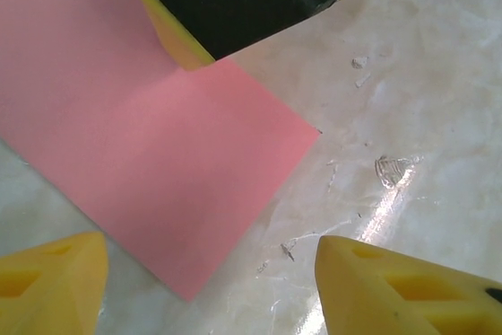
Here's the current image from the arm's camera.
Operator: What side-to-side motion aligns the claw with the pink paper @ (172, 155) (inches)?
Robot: 0.7 inches left
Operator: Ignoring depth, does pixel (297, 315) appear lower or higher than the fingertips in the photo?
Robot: lower
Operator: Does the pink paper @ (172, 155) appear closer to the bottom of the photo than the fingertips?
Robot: no
